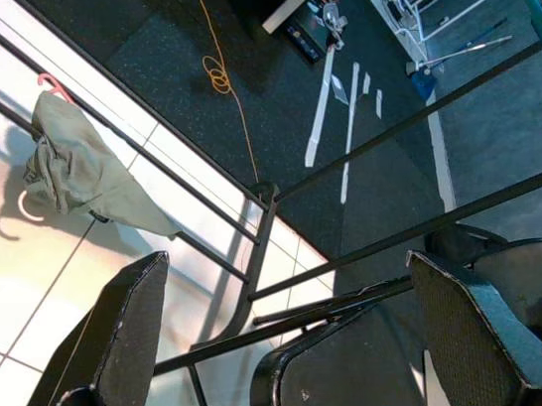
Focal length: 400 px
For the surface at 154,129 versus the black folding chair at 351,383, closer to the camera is the black folding chair at 351,383.
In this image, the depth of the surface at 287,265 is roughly 1242 mm.
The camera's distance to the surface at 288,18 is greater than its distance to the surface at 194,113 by 568 mm.
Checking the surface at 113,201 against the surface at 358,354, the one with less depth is the surface at 358,354.
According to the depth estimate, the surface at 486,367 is 76 mm from the camera.
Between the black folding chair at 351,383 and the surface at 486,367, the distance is 556 mm.
